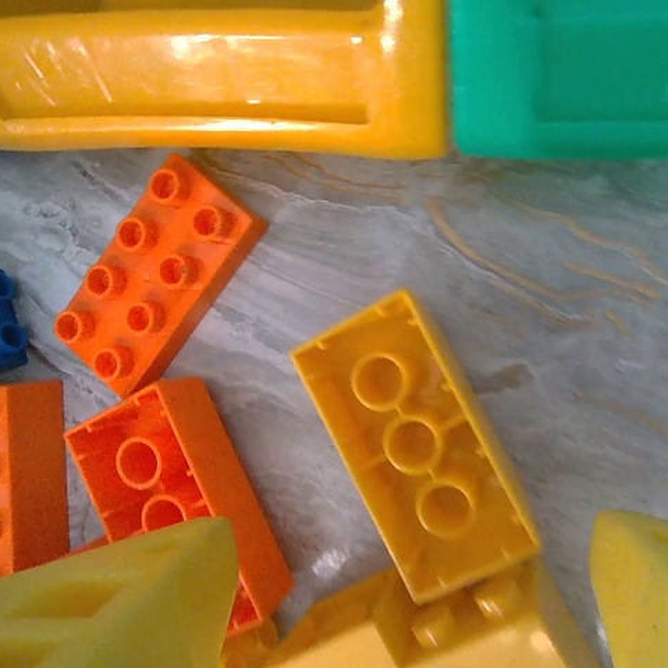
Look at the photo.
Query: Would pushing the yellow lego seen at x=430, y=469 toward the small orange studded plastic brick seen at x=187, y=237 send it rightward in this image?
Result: no
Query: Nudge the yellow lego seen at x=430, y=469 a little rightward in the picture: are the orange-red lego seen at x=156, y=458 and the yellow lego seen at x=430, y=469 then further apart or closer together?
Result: further apart
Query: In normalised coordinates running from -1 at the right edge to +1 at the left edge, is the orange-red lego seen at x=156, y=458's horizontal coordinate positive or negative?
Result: positive
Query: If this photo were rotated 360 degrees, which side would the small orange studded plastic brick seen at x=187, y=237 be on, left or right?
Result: left
